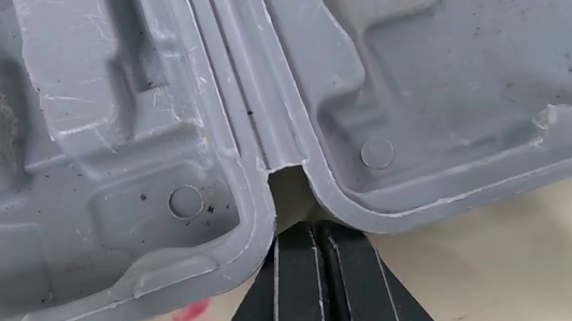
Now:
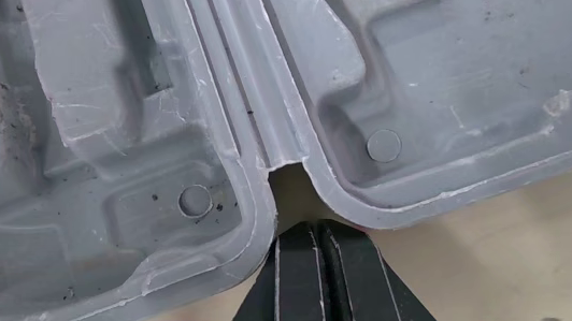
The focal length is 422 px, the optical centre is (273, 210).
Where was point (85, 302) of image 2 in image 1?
moved
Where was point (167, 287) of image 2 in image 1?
moved
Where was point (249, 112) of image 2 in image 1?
moved
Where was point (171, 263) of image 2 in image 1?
moved
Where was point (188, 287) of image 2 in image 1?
moved
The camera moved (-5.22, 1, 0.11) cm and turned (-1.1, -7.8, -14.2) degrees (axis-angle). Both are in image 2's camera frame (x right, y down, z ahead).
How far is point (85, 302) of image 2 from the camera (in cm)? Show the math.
In image 1: it moved, so can't triangulate
Depth by eye ≈ 8.4 cm
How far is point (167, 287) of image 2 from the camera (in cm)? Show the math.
In image 1: it moved, so can't triangulate
Depth by eye ≈ 8.1 cm
